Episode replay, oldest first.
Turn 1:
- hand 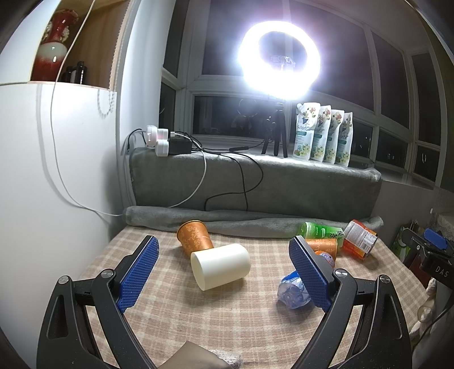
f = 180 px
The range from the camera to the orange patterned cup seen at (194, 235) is 349 millimetres.
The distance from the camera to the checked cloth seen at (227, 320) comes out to 221 millimetres.
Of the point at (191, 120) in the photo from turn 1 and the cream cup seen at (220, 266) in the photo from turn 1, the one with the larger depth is the point at (191, 120) in the photo from turn 1.
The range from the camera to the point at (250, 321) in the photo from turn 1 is 220 millimetres.
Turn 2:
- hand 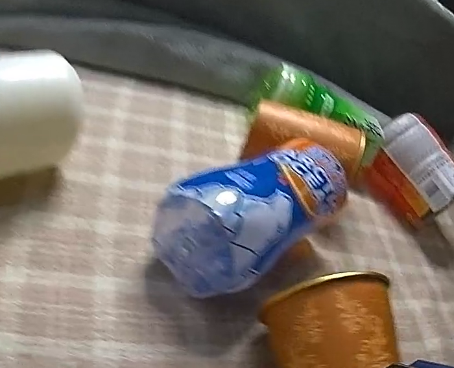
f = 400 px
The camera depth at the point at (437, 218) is 420 millimetres.
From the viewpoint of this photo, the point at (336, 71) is 440 millimetres away.
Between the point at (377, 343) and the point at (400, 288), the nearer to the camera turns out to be the point at (377, 343).
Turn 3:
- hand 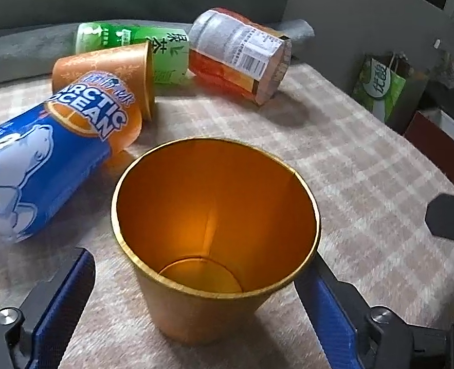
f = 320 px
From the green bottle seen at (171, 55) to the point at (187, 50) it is 17 millimetres.
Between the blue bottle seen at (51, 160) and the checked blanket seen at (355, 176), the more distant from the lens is the checked blanket.
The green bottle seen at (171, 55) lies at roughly 297 millimetres from the camera.
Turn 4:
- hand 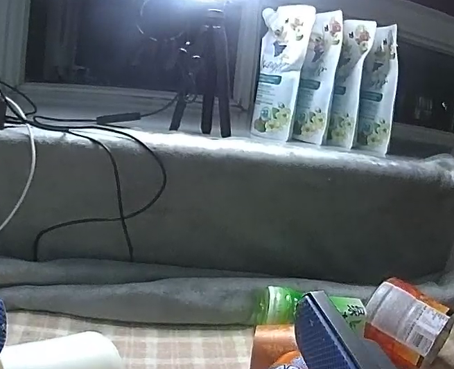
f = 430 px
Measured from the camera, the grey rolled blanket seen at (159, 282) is 471 millimetres away.
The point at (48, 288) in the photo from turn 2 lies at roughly 182 millimetres from the camera.
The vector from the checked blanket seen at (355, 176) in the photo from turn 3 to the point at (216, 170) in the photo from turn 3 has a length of 186 millimetres.
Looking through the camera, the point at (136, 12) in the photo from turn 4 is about 1159 millimetres away.
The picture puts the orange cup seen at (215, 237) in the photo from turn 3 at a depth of 163 millimetres.
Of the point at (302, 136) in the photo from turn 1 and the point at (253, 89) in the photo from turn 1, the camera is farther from the point at (253, 89) in the photo from turn 1.
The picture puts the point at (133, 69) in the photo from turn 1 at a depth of 422 millimetres.
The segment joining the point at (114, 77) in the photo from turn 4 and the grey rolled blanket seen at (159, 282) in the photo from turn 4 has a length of 886 millimetres.
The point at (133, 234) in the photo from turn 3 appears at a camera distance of 119 millimetres.
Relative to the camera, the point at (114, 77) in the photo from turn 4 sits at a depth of 1204 millimetres.
